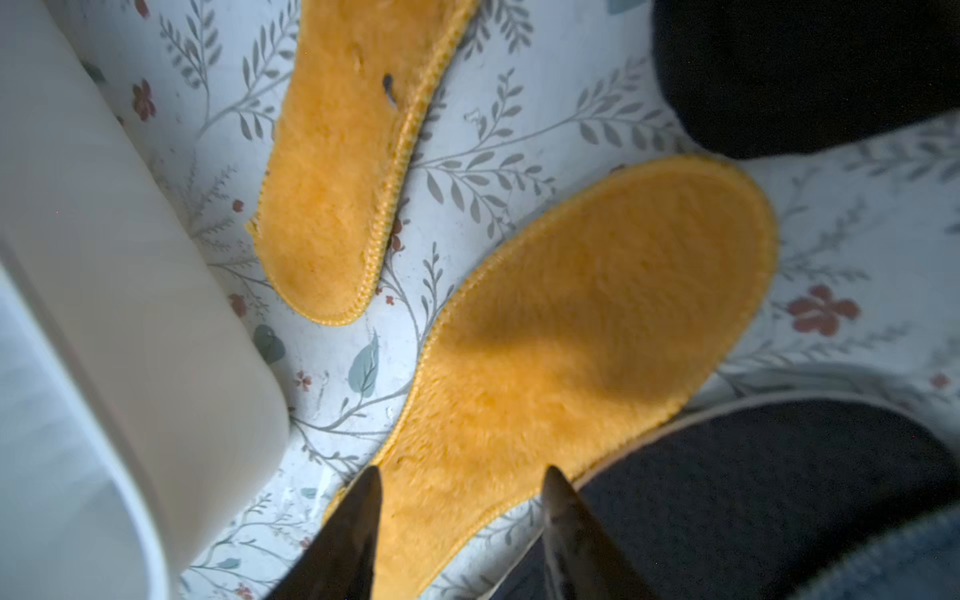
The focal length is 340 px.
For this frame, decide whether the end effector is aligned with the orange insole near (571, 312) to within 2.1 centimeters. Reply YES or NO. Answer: NO.
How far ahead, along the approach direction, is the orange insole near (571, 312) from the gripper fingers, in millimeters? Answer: About 34 millimeters.
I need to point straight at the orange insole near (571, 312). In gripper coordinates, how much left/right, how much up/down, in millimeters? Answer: 34 millimeters to the right / 34 millimeters up.
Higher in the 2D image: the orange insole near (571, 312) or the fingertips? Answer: The orange insole near (571, 312).
